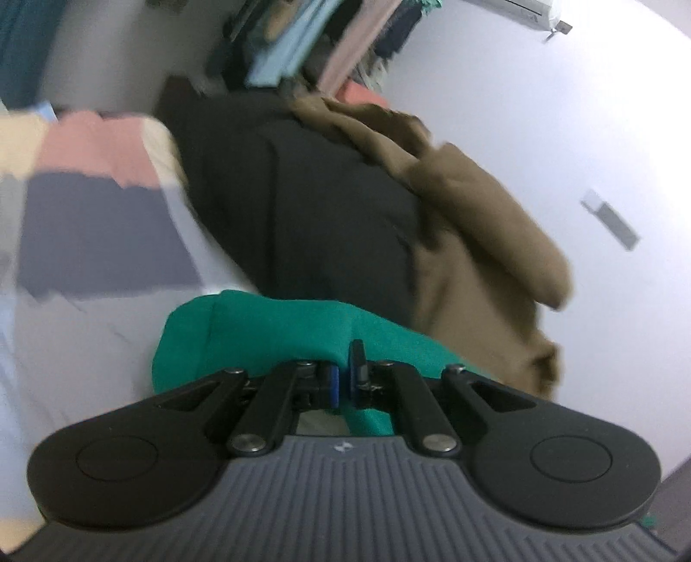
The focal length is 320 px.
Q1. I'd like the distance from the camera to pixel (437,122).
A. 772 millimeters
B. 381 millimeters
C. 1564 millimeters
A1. C

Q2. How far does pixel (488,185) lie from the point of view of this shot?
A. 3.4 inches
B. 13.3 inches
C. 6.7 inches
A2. B

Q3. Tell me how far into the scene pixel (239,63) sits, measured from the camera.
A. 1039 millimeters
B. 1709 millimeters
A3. A

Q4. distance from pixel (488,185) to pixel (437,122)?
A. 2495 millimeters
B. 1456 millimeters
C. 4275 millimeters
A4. B

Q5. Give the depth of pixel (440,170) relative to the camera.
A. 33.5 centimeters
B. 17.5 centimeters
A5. A

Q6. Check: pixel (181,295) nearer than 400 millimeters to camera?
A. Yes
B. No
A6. A

